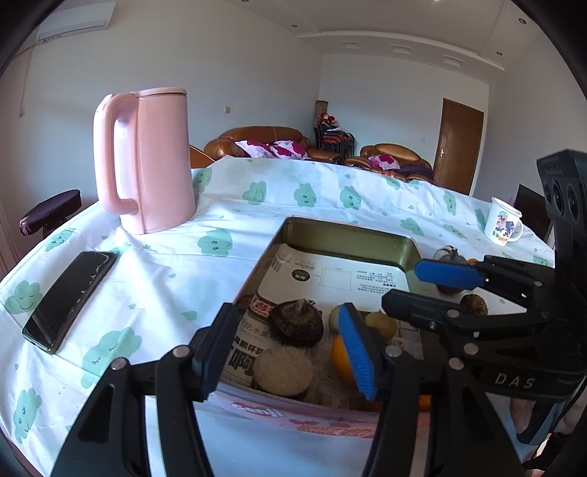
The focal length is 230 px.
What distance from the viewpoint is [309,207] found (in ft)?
1.313

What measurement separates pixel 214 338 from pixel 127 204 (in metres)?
0.263

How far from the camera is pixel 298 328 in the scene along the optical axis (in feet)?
0.493

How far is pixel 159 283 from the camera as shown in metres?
0.196

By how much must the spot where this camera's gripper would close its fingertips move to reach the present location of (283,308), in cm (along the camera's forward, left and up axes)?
(3.1, 0.3, -0.8)

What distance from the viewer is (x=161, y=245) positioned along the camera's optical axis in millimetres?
261

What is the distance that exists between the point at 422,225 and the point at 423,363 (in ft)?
1.267

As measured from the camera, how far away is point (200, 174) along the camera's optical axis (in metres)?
0.411

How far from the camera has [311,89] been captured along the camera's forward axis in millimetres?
3701

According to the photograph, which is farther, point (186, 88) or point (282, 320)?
point (186, 88)

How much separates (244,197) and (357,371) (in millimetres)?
380

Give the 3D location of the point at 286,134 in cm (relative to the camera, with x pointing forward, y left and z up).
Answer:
(319.1, 1.4, 183.9)

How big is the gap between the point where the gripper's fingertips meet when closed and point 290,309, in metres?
0.030

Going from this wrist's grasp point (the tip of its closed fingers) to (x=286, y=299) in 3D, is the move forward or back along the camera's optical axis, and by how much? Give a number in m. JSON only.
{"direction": "forward", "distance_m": 0.068}

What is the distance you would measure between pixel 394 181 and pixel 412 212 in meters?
0.079

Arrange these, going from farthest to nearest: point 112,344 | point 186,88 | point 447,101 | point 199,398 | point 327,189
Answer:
point 447,101 → point 186,88 → point 327,189 → point 112,344 → point 199,398

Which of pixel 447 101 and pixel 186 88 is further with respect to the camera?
pixel 447 101

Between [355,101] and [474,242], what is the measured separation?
4580mm

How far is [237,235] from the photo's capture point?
11.32 inches

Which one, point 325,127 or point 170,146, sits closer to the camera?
point 170,146

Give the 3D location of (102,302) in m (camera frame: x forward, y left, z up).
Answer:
(0.164, 0.184, -0.052)

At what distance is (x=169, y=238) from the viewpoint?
27.6 cm

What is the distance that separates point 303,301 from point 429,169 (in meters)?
3.988

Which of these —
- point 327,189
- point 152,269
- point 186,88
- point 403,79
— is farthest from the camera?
point 403,79

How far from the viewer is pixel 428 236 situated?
0.346 m

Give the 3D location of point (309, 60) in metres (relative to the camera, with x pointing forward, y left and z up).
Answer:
(3.259, -0.451, 3.797)

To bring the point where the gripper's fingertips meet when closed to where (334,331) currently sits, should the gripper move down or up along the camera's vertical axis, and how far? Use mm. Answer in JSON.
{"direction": "down", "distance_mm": 29}
